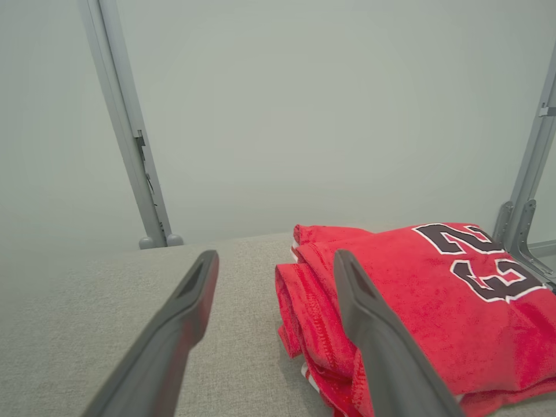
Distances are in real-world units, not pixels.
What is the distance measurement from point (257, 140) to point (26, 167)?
53.9 centimetres

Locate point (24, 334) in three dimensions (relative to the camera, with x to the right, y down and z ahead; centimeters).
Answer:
(-24.3, 12.0, 24.9)

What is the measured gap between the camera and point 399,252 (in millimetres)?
243

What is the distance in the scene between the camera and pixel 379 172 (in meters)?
0.754

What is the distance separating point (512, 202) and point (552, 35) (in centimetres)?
41.7

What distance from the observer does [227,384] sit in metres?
0.200

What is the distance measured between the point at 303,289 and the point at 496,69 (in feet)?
2.614

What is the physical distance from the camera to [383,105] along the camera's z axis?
2.279ft

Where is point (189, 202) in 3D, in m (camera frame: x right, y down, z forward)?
(-0.228, -0.014, 0.722)

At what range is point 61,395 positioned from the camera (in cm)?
19.2

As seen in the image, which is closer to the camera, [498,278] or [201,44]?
[498,278]

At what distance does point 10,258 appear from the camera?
0.701 m

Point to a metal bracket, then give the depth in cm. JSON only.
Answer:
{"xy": [523, 233], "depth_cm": 82.1}

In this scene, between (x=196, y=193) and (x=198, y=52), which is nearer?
(x=198, y=52)

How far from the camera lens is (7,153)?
62.2cm

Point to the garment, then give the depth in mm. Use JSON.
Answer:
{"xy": [451, 301], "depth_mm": 203}

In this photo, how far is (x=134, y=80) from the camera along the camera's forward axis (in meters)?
0.614

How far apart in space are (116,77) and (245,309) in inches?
23.60
